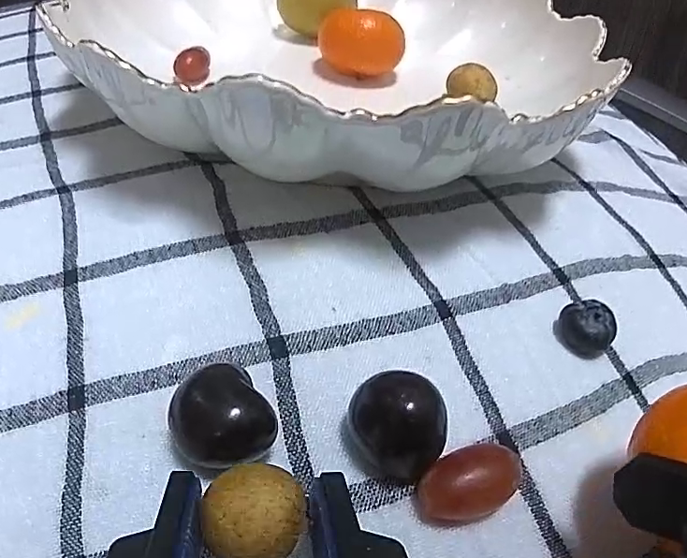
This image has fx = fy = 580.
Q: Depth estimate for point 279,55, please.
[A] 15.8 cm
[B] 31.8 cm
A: [B]
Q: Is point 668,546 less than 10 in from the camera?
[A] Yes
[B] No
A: [A]
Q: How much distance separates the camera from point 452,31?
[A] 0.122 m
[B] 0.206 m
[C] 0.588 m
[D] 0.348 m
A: [D]
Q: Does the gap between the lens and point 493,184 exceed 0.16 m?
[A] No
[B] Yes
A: [B]
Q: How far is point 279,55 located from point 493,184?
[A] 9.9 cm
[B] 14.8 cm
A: [B]
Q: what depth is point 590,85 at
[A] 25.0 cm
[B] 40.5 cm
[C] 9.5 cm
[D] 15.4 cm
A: [A]
